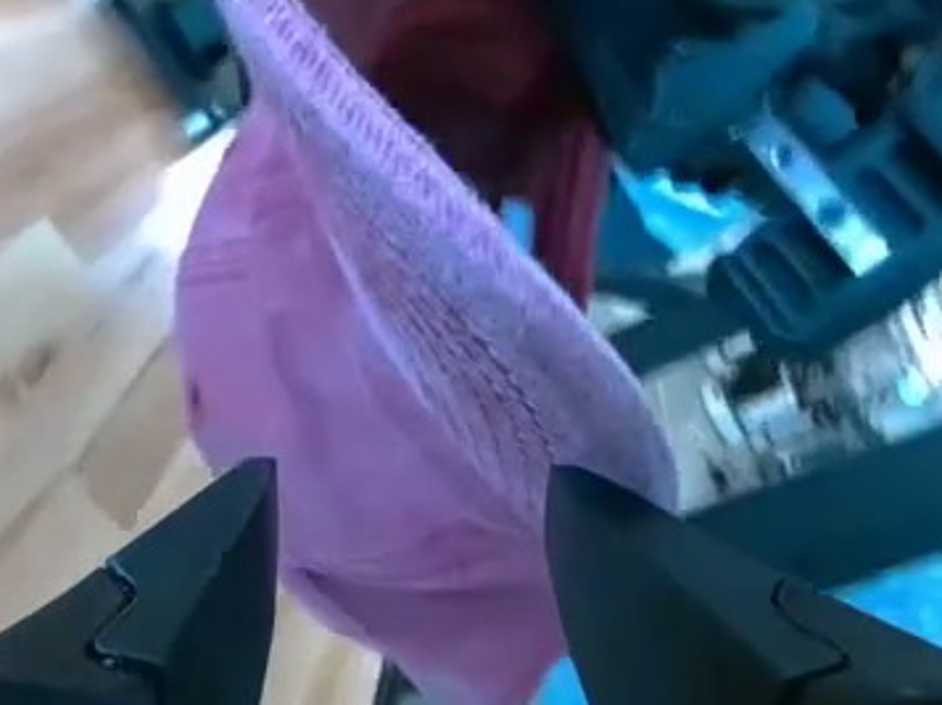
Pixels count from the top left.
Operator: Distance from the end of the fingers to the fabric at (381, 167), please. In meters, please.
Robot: Around 0.04 m
